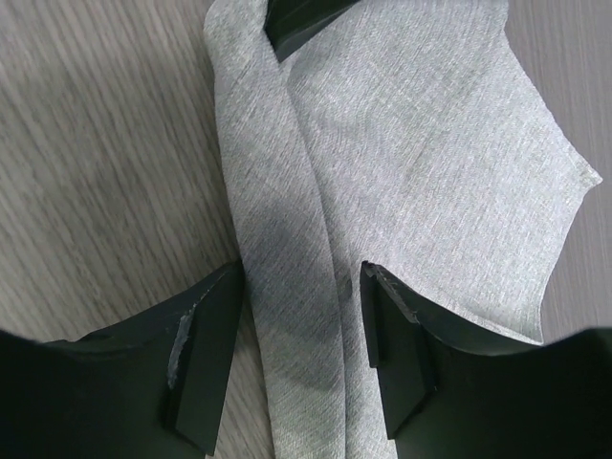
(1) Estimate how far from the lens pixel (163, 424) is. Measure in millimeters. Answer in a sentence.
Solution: In this image, the depth of pixel (163, 424) is roughly 74 millimeters.
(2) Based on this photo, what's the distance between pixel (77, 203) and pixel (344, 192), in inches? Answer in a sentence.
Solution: Measured point to point, pixel (77, 203) and pixel (344, 192) are 4.2 inches apart.
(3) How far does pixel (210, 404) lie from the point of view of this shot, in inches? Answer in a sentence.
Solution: The depth of pixel (210, 404) is 4.3 inches.
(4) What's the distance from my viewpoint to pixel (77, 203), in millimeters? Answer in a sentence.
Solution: From the lens, pixel (77, 203) is about 122 millimeters away.
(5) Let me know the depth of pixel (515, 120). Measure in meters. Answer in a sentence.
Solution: In camera coordinates, pixel (515, 120) has a depth of 0.245 meters.
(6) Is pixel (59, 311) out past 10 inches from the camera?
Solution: no
